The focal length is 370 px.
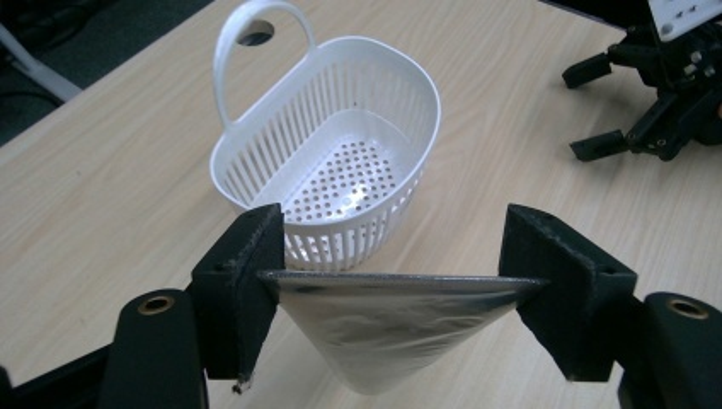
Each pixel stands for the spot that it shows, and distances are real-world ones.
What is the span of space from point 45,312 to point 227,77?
0.27m

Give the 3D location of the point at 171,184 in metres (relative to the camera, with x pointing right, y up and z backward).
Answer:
(-0.171, 0.018, -0.332)

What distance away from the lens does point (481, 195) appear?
32.7 cm

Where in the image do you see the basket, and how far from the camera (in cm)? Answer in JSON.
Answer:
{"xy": [332, 161], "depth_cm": 33.9}

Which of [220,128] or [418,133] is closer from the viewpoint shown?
[418,133]

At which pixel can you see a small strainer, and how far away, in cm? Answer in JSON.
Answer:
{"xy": [383, 328], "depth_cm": 8.0}

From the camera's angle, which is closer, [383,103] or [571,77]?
[383,103]

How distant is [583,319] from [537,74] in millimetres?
402

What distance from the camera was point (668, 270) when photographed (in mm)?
293

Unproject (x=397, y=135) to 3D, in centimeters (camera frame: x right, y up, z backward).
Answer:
(3.2, 6.0, -32.3)

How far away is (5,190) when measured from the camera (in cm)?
32.8

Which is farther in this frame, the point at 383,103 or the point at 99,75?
the point at 99,75

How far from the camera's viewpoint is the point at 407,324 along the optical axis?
0.258 ft

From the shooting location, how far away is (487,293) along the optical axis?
69 mm

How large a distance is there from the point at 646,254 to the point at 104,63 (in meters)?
1.69

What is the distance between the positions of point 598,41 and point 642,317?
47.9cm

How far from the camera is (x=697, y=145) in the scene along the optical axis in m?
0.35

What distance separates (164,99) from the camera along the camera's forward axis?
382 mm

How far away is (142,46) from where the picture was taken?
55.39 inches
